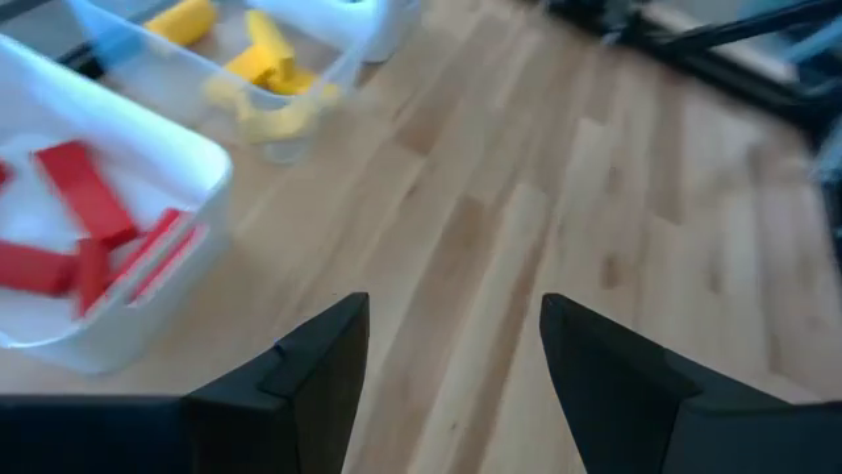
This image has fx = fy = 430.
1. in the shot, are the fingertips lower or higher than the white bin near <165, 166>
In the shot, the fingertips appear lower than the white bin near <165, 166>.
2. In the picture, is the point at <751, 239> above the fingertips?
Yes.
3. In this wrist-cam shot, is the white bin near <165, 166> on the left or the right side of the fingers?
Relative to my fingers, the white bin near <165, 166> is on my left.
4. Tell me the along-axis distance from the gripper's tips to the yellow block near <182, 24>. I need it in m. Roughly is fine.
The fingertips would come level with the yellow block near <182, 24> after a forward move of 0.32 meters.
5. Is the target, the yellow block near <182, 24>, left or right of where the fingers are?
The lateral correction needed for the yellow block near <182, 24> is to the left.
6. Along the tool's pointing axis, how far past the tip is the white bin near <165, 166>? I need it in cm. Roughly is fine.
Ignoring sideways offset, the white bin near <165, 166> is ahead of the fingertips along the gripper's axis by 19 centimeters.
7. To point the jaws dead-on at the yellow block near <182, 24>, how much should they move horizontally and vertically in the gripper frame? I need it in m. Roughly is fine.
The sideways and vertical offset from the gripper's axis to the yellow block near <182, 24> is 0.23 meters to the left and 0.11 meters up.
